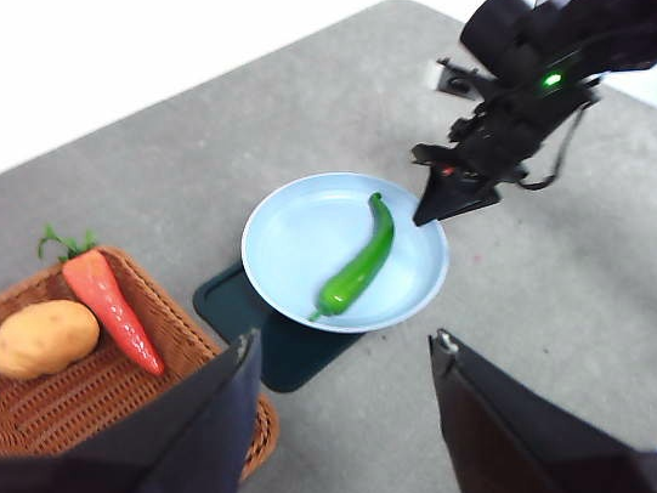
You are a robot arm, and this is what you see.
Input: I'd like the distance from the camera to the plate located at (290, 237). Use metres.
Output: 0.648
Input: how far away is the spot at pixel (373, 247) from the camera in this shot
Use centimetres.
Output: 61.4
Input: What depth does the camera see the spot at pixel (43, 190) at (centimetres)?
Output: 72.0
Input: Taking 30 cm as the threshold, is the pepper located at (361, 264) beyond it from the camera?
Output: yes
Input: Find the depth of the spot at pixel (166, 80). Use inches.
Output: 33.5
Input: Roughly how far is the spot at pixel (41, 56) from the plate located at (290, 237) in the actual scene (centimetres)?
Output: 38.8
